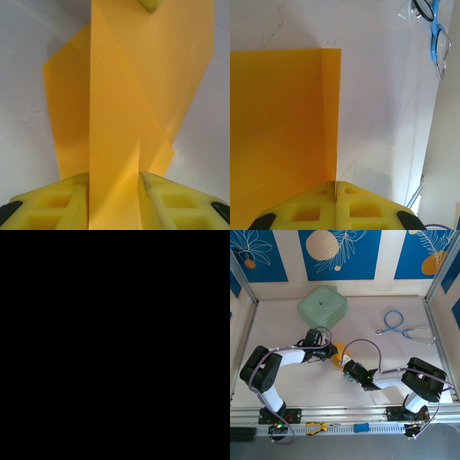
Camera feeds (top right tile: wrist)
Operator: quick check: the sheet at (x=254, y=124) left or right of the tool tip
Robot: My answer: left.
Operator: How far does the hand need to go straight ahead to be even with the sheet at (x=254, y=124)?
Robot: Around 26 mm to go.
